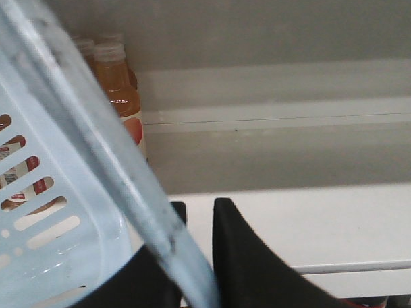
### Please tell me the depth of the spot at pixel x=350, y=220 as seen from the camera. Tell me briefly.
Somewhere near 41.7cm.

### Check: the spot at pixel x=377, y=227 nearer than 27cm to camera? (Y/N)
N

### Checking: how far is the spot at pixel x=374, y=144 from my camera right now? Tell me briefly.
57.5cm, roughly.

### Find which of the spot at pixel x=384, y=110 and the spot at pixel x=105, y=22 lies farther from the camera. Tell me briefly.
Probably the spot at pixel x=384, y=110.

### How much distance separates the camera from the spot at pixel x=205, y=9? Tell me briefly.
The camera is 52.5cm from the spot at pixel x=205, y=9.

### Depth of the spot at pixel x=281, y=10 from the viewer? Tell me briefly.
That's 53.9cm.

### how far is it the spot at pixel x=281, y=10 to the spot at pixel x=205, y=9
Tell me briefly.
roughly 12.4cm

